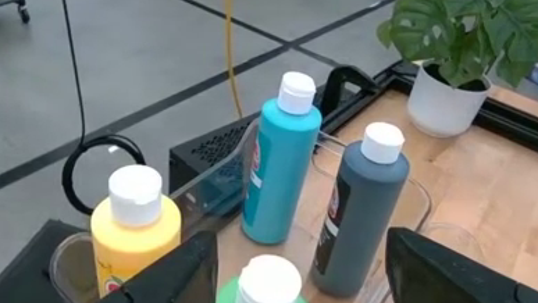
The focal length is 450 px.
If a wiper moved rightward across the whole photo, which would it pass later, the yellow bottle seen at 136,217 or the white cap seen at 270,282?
the white cap

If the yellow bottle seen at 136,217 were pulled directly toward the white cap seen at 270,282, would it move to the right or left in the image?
right

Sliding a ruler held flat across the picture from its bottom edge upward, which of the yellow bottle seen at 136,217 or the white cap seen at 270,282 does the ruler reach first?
the white cap

